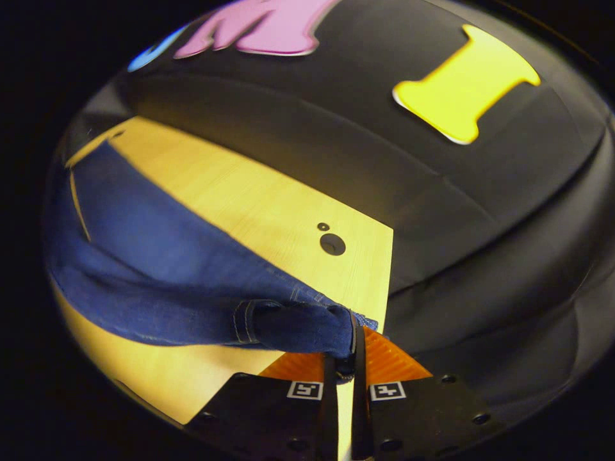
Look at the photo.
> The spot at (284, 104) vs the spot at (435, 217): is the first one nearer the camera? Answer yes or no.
Yes.
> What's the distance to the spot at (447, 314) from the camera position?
About 51.0 centimetres.
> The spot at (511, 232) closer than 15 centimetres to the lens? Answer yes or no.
No.
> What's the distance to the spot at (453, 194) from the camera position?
About 34.6 centimetres.
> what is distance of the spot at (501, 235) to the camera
About 37.8 centimetres.
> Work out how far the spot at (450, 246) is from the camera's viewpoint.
About 48.5 centimetres.
